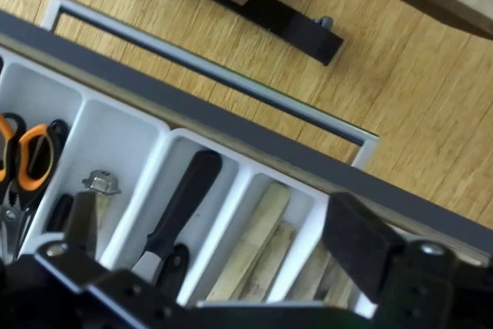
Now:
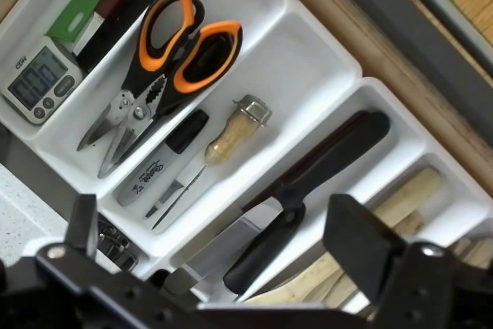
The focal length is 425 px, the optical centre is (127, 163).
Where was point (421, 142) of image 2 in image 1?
[246, 166]
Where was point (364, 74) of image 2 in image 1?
[171, 128]
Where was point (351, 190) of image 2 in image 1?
[215, 221]
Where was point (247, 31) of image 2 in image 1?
[70, 121]
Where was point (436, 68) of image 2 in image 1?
[195, 117]
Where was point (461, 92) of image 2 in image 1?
[224, 129]
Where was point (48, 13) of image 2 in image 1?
out of view
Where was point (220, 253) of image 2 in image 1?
hidden
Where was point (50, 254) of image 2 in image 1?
on the gripper
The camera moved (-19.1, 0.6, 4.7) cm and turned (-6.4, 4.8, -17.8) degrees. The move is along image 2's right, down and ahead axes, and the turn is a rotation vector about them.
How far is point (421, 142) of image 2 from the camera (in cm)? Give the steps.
Same point in image 1: (246, 166)
Lens distortion: small
Without the rotation = (246, 166) rotated by (6.4, -4.8, 17.8) degrees = (210, 150)
Parallax in x = 210 - 421 = -211 px
Pixels from centre = 210 - 127 = 83 px
Depth = (focal length * move right - pixels from centre * move ahead) / parallax = (425 * (-19.1) - 83 * 4.7) / (-211) = (-8117.5 - 390.1) / (-211) = -8507.6 / (-211) = 40.3 cm
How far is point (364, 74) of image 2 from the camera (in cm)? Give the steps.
Same point in image 1: (171, 128)
Lens distortion: small
Without the rotation = (171, 128) rotated by (6.4, -4.8, 17.8) degrees = (152, 91)
Parallax in x = 152 - 364 = -212 px
Pixels from centre = 152 - 127 = 25 px
Depth = (focal length * move right - pixels from centre * move ahead) / parallax = (425 * (-19.1) - 25 * 4.7) / (-212) = (-8117.5 - 117.5) / (-212) = -8235 / (-212) = 38.8 cm
